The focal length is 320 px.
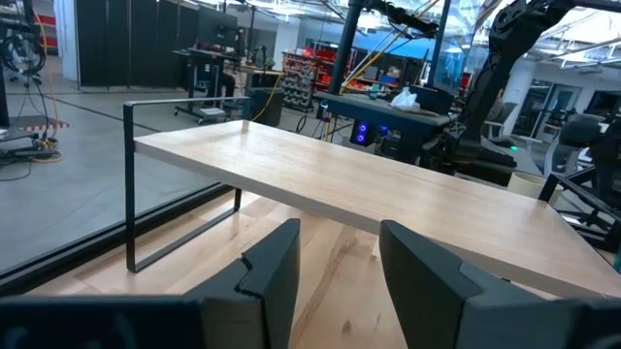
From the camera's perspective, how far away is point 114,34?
11.482 feet

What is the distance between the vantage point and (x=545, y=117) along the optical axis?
2.867 m

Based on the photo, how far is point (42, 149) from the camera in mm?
2164

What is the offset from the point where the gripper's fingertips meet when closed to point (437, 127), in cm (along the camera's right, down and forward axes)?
(28.8, -14.0, 64.3)

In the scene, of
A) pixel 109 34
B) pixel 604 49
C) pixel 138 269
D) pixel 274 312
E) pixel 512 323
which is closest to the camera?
pixel 512 323

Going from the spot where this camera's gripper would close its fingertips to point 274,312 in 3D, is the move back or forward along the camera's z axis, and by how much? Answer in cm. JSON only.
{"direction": "back", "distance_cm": 4.3}

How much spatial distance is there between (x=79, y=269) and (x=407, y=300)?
1.573ft

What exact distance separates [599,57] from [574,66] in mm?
159

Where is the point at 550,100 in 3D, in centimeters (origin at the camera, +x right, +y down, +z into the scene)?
(218.1, -71.2, 285.3)

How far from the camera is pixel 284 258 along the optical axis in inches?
2.97

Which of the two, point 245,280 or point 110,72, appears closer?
point 245,280

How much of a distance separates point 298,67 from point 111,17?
86.58 inches

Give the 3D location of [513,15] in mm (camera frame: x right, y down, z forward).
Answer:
(371, -299, 574)

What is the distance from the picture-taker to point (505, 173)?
678mm

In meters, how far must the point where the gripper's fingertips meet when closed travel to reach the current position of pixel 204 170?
0.290

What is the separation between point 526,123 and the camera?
2.947 metres

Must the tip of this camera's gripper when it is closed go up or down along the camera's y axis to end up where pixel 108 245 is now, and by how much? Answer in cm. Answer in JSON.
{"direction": "down", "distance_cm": 8.0}

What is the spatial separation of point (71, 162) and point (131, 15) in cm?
226.5

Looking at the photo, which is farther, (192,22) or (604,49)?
(192,22)

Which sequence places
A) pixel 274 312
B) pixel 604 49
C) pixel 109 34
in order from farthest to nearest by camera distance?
pixel 109 34
pixel 604 49
pixel 274 312

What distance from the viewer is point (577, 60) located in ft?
8.864

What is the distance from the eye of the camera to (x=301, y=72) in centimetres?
314.0

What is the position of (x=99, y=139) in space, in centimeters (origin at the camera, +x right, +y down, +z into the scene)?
(-171.7, -31.1, 250.3)

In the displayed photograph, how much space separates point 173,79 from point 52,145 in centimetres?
200.7

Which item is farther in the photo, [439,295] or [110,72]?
[110,72]

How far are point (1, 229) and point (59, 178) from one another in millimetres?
528

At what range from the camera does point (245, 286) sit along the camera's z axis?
6.1 centimetres
